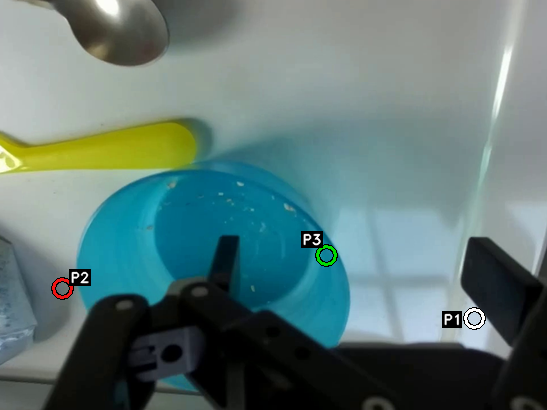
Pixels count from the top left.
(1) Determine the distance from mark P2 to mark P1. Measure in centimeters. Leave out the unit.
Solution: 23.8
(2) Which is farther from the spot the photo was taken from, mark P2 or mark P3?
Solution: mark P2
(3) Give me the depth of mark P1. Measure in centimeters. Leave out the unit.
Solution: 22.7
